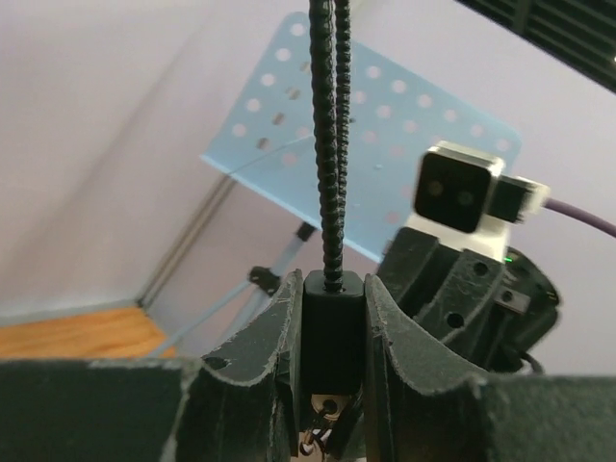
Q1. Please report the distance between the lens and the point at (542, 103).
A1. It's about 74.5 cm away.

Q2. Distance of the point at (150, 192) from the lens?
A2. It's roughly 81.5 cm from the lens.

Q3. Is it the point at (295, 51) or the point at (581, 167) that's closer to the camera?
A3. The point at (295, 51) is closer.

Q4. The point at (454, 157) is how far from the camera?
A4. 21.9 cm, roughly.

Q5. How far does the point at (519, 127) lie from the point of view of this shot?
A5. Roughly 75.4 cm from the viewpoint.

Q6. From the camera's point of view, is the point at (486, 124) more than 110 cm away? Yes or no?
A6. no

